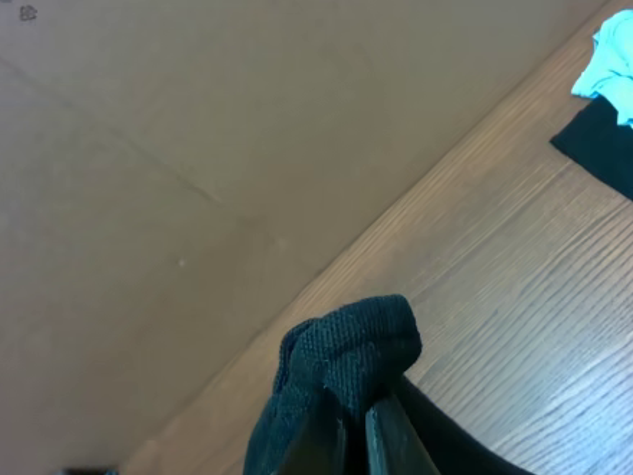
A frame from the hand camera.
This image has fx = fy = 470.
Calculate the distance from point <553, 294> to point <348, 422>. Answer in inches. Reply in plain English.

21.0 inches

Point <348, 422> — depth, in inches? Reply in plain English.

3.1 inches.

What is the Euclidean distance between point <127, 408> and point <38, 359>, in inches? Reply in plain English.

Around 7.5 inches.

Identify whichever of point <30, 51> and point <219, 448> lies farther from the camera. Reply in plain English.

point <219, 448>

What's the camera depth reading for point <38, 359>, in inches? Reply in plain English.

25.7 inches, roughly.

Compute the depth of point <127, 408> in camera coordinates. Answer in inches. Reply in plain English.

I'd say 31.1 inches.

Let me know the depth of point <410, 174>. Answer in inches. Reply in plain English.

28.9 inches from the camera.

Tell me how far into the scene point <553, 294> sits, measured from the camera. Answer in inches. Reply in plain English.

Depth: 21.0 inches.

